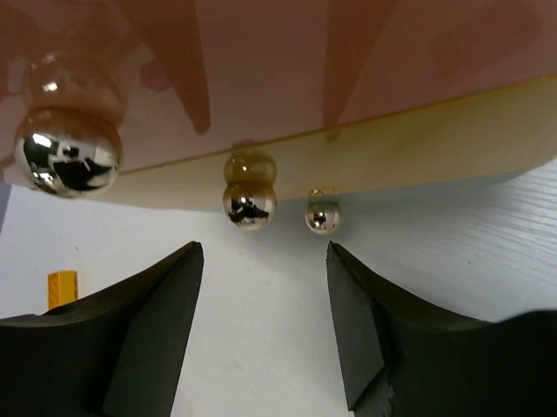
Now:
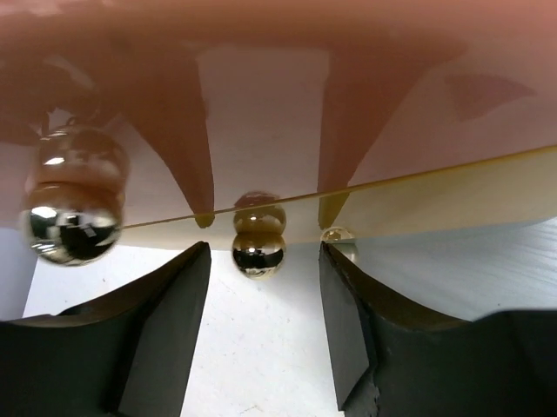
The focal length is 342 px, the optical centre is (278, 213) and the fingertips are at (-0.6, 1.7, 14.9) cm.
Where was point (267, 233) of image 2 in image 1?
[258, 183]
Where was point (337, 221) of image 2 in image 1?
[323, 173]
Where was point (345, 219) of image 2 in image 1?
[331, 170]
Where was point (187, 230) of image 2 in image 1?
[176, 181]
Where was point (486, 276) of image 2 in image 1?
[460, 236]
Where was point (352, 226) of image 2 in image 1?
[337, 180]
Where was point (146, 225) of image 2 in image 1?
[138, 172]
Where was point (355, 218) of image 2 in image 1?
[341, 168]
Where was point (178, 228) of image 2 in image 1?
[168, 179]
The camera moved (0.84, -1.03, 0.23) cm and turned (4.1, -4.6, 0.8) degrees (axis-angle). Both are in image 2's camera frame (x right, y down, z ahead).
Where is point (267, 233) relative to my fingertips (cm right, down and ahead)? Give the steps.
Match in image 1: (258, 183)
Lens distortion: small
Without the rotation = (258, 183) rotated by (-4.1, 4.6, -0.8) degrees = (285, 208)
Parallax in y = 208 - 233 = -25 px
Pixels from centre = 208 - 213 = -5 px
Depth = (focal length · move down - pixels from centre · move ahead) / parallax = (342 · (-1.03) - (-5) · 0.23) / (-25) = (-352.26 - (-1.15)) / (-25) = -351.11 / (-25) = 14.0 cm
Right of the camera = (x - centre x) · depth / focal length = (267 - 278) · 14.0 / 342 = -0.5 cm
Down from the camera = (y - centre y) · depth / focal length = (233 - 213) · 14.0 / 342 = 0.8 cm
Offset = (right, down, depth) - fingertips = (-0.5, 0.8, 14.0) - (-0.6, 1.7, 14.9) = (0.1, -0.9, -0.9) cm
Between the fingers? maybe
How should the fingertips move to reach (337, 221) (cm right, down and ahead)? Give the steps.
Match in image 1: (323, 173)
Lens distortion: small
Without the rotation = (323, 173) rotated by (-4.1, 4.6, -0.8) degrees = (351, 196)
Parallax in y = 196 - 221 = -25 px
Pixels from centre = 196 - 213 = -17 px
Depth = (focal length · move down - pixels from centre · move ahead) / parallax = (342 · (-1.03) - (-17) · 0.23) / (-25) = (-352.26 - (-3.91)) / (-25) = -348.35 / (-25) = 13.9 cm
Right of the camera = (x - centre x) · depth / focal length = (337 - 278) · 13.9 / 342 = 2.4 cm
Down from the camera = (y - centre y) · depth / focal length = (221 - 213) · 13.9 / 342 = 0.3 cm
Offset = (right, down, depth) - fingertips = (2.4, 0.3, 13.9) - (-0.6, 1.7, 14.9) = (3.0, -1.4, -1.0) cm
Between the fingers? maybe
